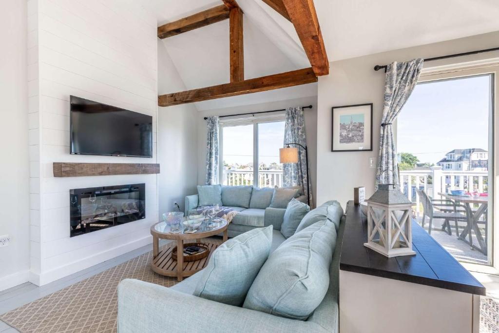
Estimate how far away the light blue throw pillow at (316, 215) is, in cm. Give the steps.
Endpoints: (295, 232), (339, 203)
Physical span ≈ 39.0 cm
Span in the image = √((339 − 295)² + (232 − 203)²) = 53 px
Focal length ≈ 220 px
Distance = focal length × physical span ÷ span in the image = 220 × 39.0 ÷ 53 = 161.9 cm
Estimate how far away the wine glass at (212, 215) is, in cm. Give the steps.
Endpoints: (213, 205), (211, 228)
Physical span ≈ 31.1 cm
Span in the image = √((213 − 211)² + (228 − 205)²) = 23 px
Distance = focal length × physical span ÷ span in the image = 220 × 31.1 ÷ 23 = 297.5 cm
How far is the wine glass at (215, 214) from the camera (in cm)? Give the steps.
Endpoints: (215, 204), (213, 228)
Physical span ≈ 32.2 cm
Span in the image = √((215 − 213)² + (228 − 204)²) = 24 px
Distance = focal length × physical span ÷ span in the image = 220 × 32.2 ÷ 24 = 295.2 cm
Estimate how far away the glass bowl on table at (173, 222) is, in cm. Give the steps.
Endpoints: (173, 211), (173, 233)
Physical span ≈ 24.6 cm
Span in the image = 233 − 211 = 22 px
Distance = focal length × physical span ÷ span in the image = 220 × 24.6 ÷ 22 = 246.0 cm
